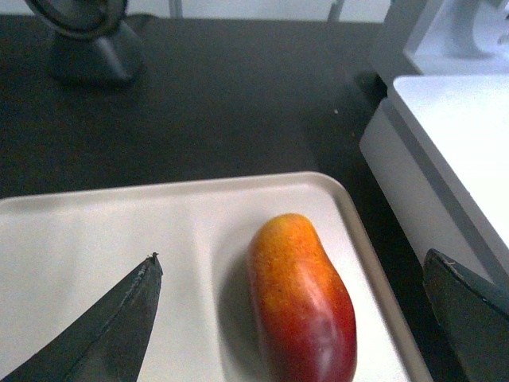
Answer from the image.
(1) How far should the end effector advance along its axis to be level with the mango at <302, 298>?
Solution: around 1.9 in
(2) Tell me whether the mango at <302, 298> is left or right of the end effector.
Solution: right
